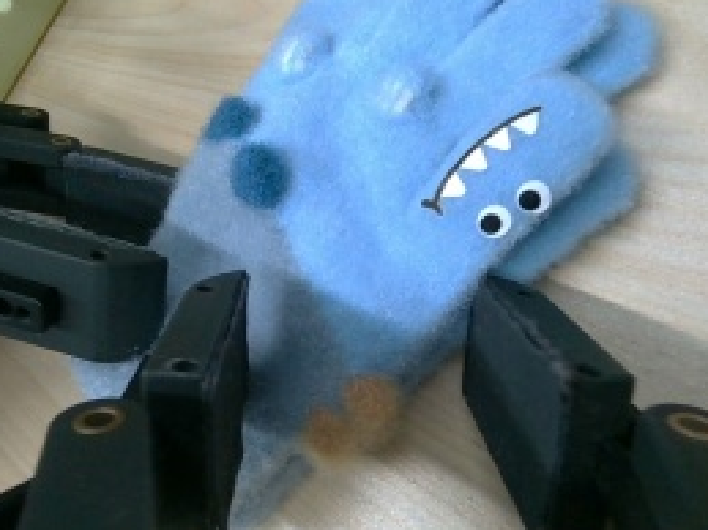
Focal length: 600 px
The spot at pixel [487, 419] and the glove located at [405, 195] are 4.8 centimetres apart.
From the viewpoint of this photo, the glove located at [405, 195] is 12.0 centimetres away.
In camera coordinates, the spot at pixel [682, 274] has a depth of 10.2 centimetres.
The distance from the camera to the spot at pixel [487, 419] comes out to 9.1 centimetres.
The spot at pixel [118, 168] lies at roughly 14.1 centimetres from the camera.
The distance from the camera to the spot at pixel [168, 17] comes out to 20.2 centimetres.
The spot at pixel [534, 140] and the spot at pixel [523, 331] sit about 4.6 centimetres from each other.
